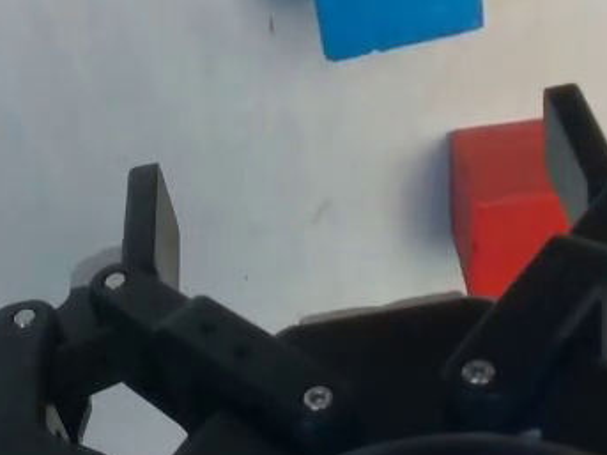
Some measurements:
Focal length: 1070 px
How far apart are point <289, 257> and point <46, 259> in real space, point to point? Answer in a sentence. It's about 10 centimeters.
Which is the closer of the two, point <471, 209> or point <305, 245>? Answer in a sentence. That's point <471, 209>.
Between point <496, 291> and point <181, 185>, how far is it? Answer in a sentence. They're about 13 centimeters apart.
